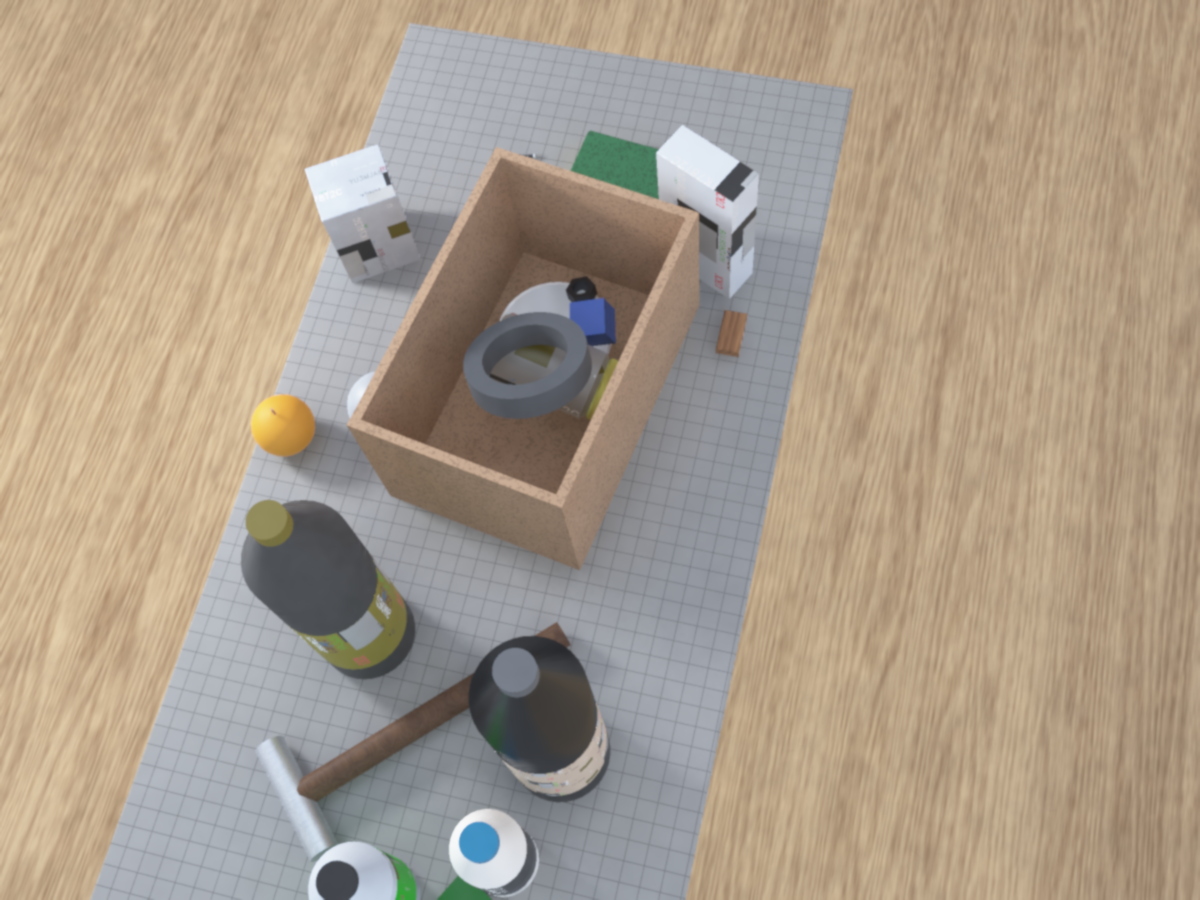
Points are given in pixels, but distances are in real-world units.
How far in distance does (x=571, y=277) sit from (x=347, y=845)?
60.1 cm

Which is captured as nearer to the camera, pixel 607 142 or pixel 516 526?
pixel 516 526

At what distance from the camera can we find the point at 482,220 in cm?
122.5

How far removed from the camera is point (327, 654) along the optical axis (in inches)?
44.41

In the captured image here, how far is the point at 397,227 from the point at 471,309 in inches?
4.64

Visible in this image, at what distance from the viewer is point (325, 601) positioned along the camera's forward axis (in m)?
1.00

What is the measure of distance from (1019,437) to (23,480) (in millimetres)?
1662

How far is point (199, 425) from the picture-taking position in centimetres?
226.2

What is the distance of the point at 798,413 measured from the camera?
2191 millimetres

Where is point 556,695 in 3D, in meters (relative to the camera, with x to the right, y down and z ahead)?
(-0.030, 0.170, 0.919)

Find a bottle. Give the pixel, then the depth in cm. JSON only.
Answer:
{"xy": [326, 586], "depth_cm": 99.1}

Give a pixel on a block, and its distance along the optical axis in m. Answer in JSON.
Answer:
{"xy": [731, 333], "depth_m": 1.303}

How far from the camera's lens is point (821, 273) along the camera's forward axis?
2288mm

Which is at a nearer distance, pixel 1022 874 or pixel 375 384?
pixel 375 384

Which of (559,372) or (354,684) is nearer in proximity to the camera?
(559,372)

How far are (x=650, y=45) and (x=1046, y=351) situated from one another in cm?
93.2

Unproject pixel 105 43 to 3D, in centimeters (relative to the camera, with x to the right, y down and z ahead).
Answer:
(-97.1, -79.8, 260.0)

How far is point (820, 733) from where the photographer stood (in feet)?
6.52

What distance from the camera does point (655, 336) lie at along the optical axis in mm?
1186
